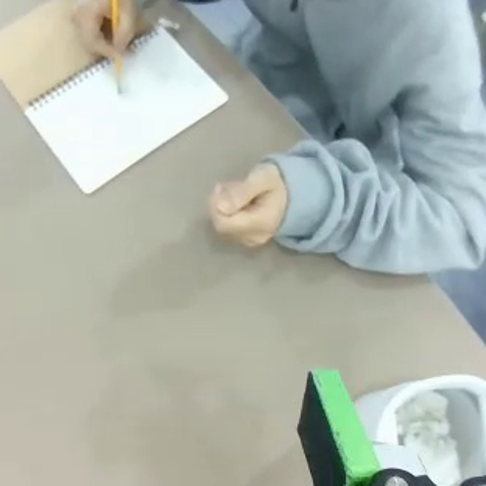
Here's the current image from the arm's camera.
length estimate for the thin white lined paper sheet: 21 centimeters.
